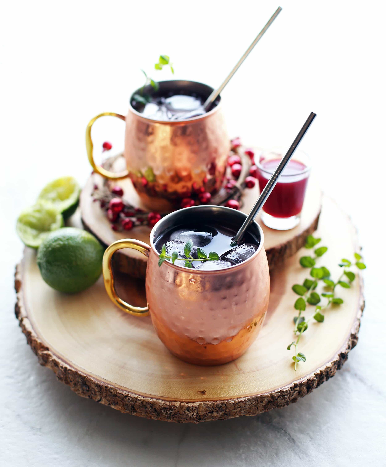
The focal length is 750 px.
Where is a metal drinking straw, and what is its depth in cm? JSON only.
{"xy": [272, 181], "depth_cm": 55.6}
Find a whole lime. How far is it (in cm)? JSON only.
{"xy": [70, 259], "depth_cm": 63.3}
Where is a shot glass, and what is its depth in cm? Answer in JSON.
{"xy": [284, 188], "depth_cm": 66.4}
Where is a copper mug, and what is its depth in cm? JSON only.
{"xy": [199, 293], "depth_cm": 53.1}
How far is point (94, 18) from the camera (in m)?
0.890
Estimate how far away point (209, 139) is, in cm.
65.8
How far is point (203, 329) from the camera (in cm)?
54.2
